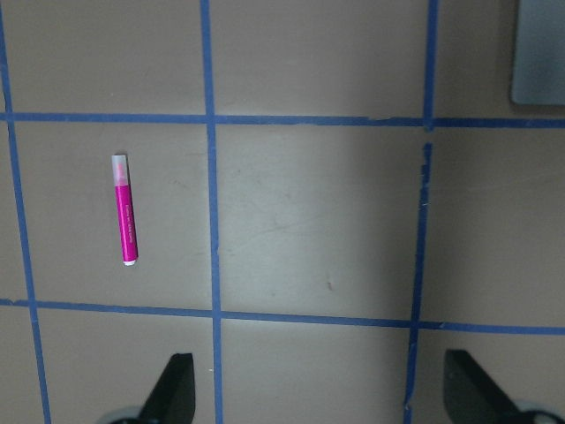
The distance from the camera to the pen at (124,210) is 48.2 centimeters.
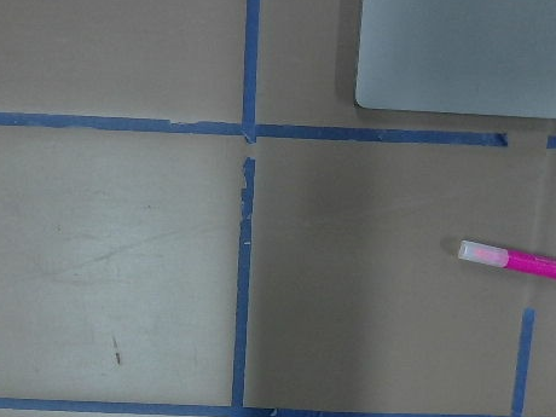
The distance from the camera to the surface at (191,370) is 47.0 centimeters.
